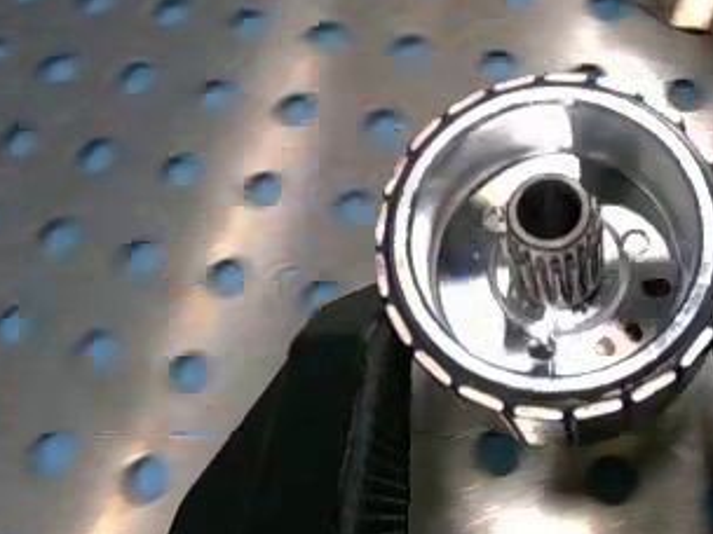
Q1. Along the viewing direction, how far away is pixel column 498, row 207? I need it in inches. A rough figure will do. Just the number.
A1. 4

Q2. Depth estimate for the metal rollers located at column 559, row 256, please. I need it in inches. A rough figure will do. Just the number.
A2. 4

Q3. Estimate the distance between the camera and pixel column 216, row 24. I need it in inches. A rough figure will do. Just the number.
A3. 6

Q4. Estimate how far pixel column 76, row 307 lies from the metal rollers located at column 559, row 256 in the physical scene. I need it in inches. A rough figure will do. Just the number.
A4. 3

Q5. Pixel column 78, row 55 or pixel column 390, row 345: which one is farther away from the camera?
A5. pixel column 78, row 55

Q6. Can you estimate how far pixel column 390, row 345 is from pixel column 172, row 350? I need it in inches. A rough figure will do. Just the number.
A6. 2

